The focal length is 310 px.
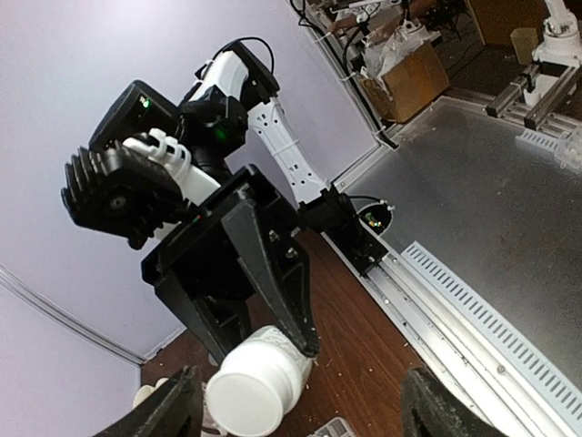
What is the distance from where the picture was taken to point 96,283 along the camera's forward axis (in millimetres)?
715

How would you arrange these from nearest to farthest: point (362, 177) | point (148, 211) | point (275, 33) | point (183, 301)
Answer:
1. point (148, 211)
2. point (183, 301)
3. point (275, 33)
4. point (362, 177)

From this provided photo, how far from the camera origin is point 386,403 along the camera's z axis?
0.388 meters

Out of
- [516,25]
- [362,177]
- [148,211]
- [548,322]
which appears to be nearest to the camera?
[148,211]

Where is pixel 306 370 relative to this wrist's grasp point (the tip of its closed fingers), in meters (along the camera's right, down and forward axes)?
(0.002, 0.008, 0.030)

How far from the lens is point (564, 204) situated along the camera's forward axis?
0.384m

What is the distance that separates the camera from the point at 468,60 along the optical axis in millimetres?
2179

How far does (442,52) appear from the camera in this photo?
2530 mm

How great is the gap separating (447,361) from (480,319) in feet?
0.258

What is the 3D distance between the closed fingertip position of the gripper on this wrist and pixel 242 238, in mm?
78

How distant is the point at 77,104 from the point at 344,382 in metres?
0.763

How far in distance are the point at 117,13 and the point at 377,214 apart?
0.712 meters

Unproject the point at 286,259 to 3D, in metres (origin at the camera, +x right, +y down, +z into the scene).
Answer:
(-0.007, 0.018, 0.175)

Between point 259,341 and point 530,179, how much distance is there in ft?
1.887

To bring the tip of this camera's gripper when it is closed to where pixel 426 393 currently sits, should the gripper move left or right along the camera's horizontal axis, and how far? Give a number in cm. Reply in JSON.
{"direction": "right", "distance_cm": 3.5}

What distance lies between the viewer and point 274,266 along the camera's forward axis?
14.5 cm

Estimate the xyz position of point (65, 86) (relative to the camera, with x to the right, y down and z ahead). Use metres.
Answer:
(-0.507, -0.306, 0.480)

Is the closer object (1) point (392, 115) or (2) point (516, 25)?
(1) point (392, 115)

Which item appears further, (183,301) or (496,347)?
(496,347)

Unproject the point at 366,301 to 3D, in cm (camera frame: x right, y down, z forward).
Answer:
(11.9, 13.2, 53.0)

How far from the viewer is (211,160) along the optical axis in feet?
0.775

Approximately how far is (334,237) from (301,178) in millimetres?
148

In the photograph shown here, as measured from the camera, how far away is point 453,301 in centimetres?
42.7

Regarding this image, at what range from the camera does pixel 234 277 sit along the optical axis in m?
0.188

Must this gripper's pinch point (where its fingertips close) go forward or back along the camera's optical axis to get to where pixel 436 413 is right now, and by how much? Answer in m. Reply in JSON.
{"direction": "back", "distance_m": 0.029}

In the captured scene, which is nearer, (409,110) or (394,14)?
(394,14)
